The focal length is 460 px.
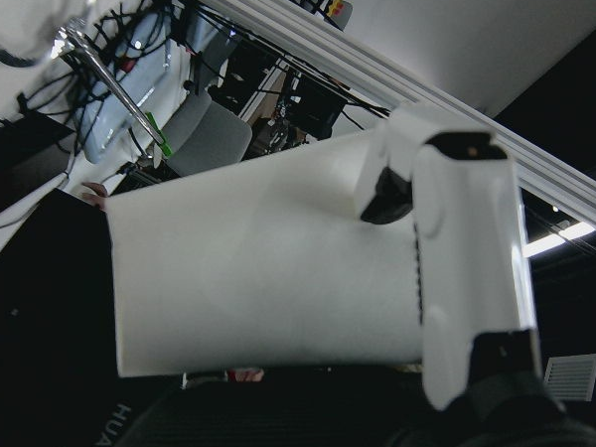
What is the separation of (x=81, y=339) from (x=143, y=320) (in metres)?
0.537

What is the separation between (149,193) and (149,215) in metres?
0.010

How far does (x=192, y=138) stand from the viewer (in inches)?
80.27

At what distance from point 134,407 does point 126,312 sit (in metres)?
0.514

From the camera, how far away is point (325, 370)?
146mm

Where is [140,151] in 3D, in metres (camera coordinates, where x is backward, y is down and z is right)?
(-1.161, -0.180, -0.393)

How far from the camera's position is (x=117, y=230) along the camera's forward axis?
161 mm

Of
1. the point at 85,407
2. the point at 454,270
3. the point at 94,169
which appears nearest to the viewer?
the point at 454,270

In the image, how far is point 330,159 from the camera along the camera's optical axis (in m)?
0.151

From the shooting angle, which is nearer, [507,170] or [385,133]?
[507,170]

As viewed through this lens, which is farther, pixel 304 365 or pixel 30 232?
pixel 30 232

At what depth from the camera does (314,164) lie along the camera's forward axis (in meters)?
0.151

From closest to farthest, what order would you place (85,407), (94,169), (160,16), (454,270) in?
1. (454,270)
2. (85,407)
3. (160,16)
4. (94,169)

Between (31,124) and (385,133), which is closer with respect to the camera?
(385,133)

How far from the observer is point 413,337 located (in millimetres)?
139

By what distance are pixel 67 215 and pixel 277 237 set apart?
62.8 cm

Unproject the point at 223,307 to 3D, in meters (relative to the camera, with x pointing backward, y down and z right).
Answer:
(-0.142, 0.026, -0.023)

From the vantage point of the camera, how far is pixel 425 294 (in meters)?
0.092

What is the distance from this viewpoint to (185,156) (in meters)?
2.018

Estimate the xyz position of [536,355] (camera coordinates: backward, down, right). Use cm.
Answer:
(-7.9, 2.3, 4.2)

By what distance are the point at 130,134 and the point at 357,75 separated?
2.206ft

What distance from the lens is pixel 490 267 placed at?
0.082 metres

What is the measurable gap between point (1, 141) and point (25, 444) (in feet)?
1.287
